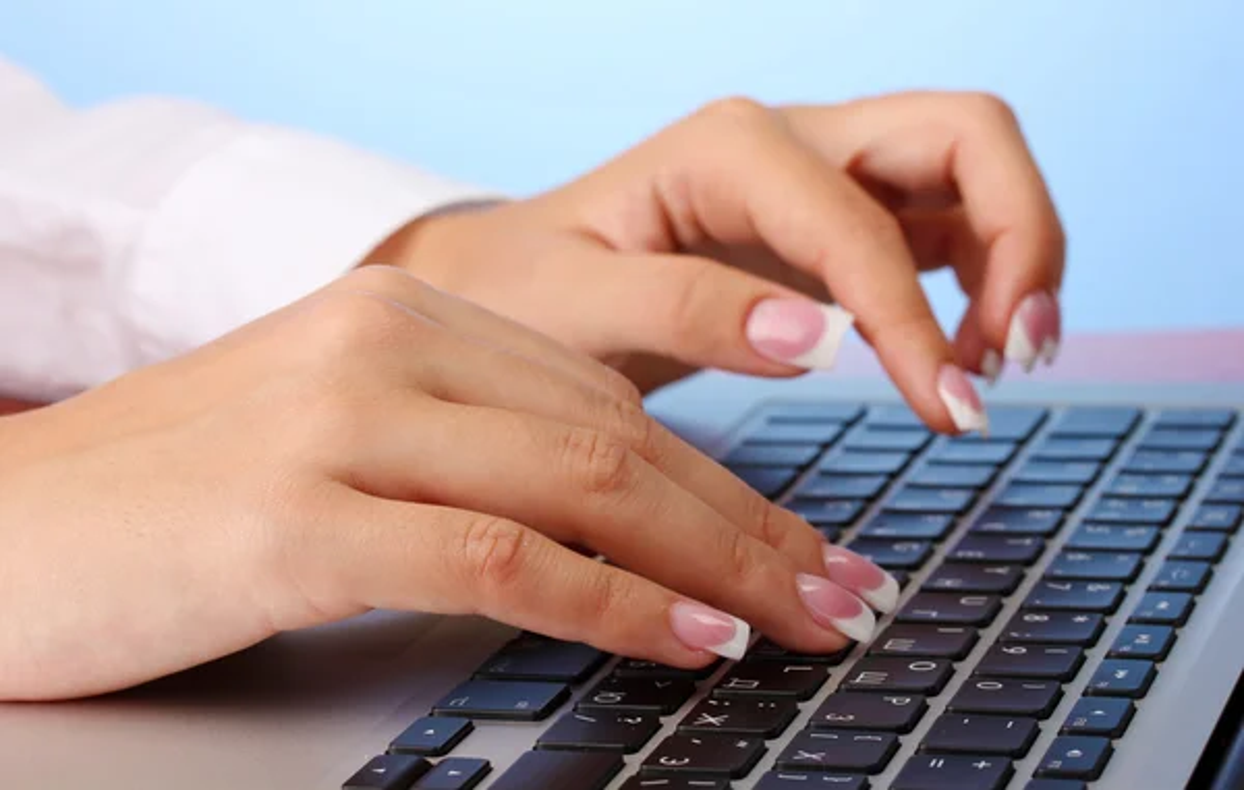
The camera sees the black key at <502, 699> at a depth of 444 mm.
